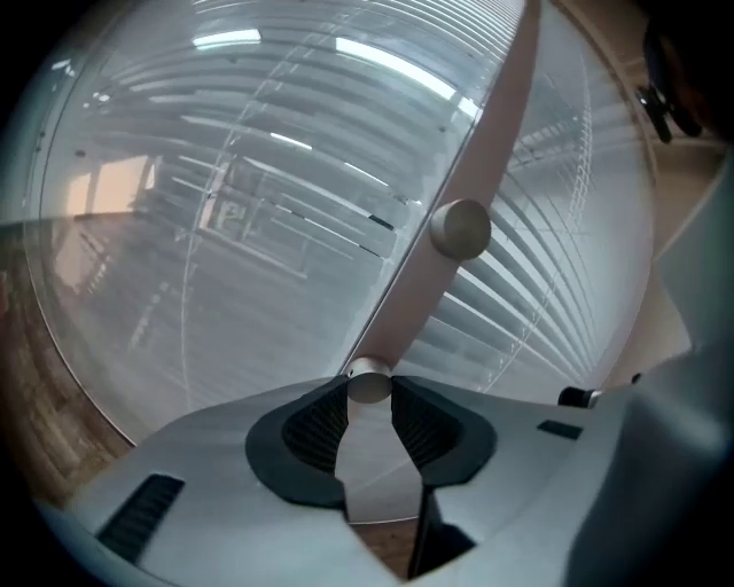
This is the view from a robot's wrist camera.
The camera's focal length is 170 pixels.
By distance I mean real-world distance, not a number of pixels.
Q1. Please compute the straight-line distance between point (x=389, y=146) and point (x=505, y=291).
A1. 0.147 metres

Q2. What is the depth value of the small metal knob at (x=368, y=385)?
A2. 0.095 metres

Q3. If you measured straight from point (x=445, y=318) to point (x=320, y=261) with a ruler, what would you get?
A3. 0.101 metres

